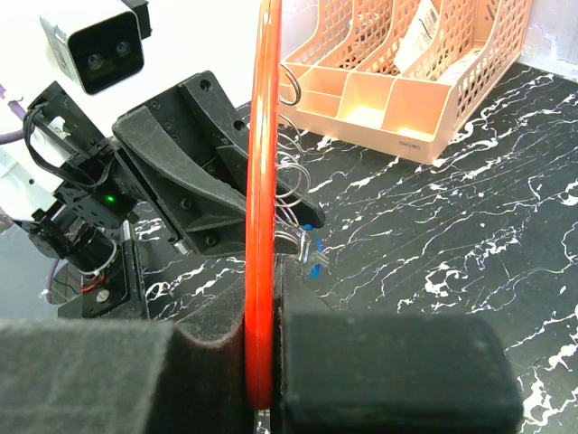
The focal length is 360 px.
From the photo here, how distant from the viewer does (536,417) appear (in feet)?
0.93

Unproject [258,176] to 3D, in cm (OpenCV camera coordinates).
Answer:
(-0.7, -1.0, 8.6)

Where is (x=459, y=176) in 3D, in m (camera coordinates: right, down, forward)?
(0.225, -0.058, 0.470)

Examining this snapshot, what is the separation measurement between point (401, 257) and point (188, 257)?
11.66 inches

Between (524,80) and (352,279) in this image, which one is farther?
(524,80)

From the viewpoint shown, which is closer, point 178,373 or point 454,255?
point 178,373

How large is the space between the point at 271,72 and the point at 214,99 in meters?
0.15

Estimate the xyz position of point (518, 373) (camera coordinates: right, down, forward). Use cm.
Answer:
(20.0, 13.4, 30.6)

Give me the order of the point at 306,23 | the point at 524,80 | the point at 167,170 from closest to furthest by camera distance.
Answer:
the point at 167,170 → the point at 524,80 → the point at 306,23

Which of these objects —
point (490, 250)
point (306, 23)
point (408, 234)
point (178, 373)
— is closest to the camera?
point (178, 373)

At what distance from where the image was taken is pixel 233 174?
234 mm

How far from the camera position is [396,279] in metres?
0.40

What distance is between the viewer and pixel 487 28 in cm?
61.7

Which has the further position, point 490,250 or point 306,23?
point 306,23

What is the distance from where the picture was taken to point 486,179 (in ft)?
1.49

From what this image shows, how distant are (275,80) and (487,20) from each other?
0.70 m

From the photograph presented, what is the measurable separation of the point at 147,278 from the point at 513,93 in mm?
624

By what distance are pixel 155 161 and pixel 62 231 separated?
0.34 m

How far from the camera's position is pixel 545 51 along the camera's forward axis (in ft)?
1.88

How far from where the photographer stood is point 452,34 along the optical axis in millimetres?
591

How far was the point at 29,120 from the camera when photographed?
274 millimetres

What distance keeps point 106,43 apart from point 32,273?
559 mm

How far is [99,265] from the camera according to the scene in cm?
52.7
